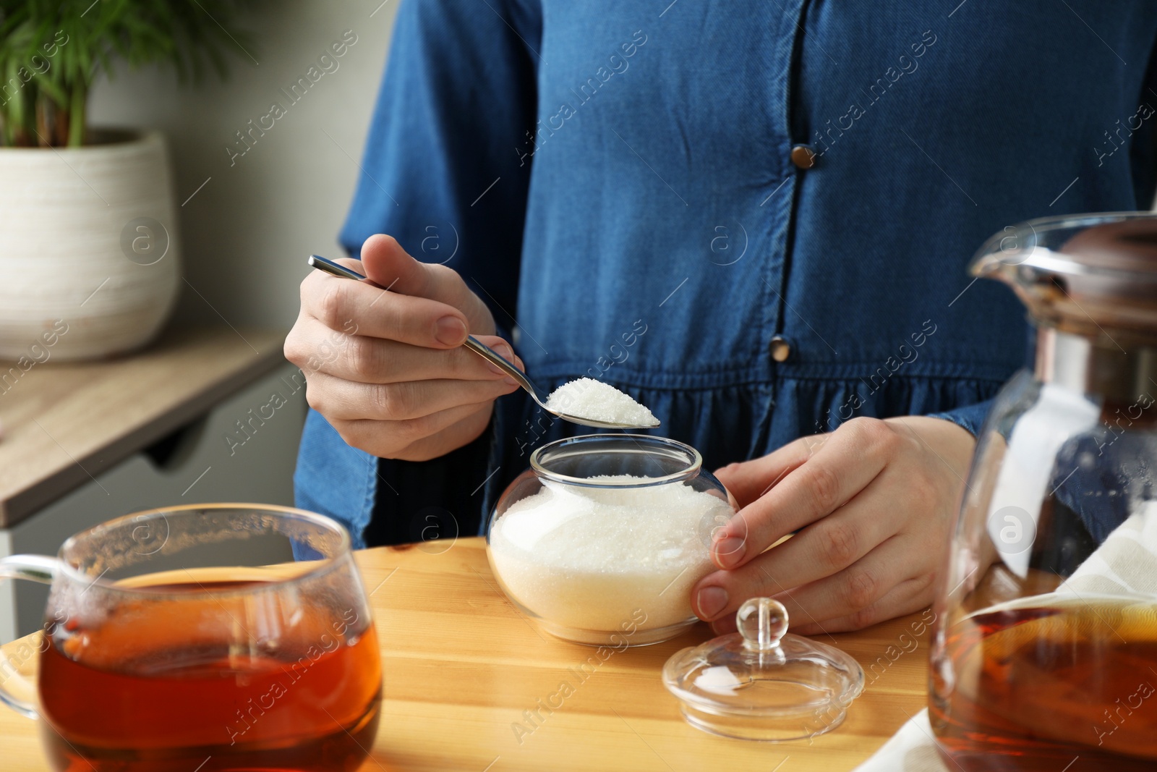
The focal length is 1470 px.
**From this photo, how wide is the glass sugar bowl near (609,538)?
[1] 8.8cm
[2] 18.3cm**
[1]

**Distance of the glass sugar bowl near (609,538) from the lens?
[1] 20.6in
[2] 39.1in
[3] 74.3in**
[1]

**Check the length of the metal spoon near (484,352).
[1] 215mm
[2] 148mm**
[2]

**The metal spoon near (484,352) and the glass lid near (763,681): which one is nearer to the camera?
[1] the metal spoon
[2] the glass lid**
[2]

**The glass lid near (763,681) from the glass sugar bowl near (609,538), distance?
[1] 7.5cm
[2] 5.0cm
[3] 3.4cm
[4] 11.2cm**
[1]

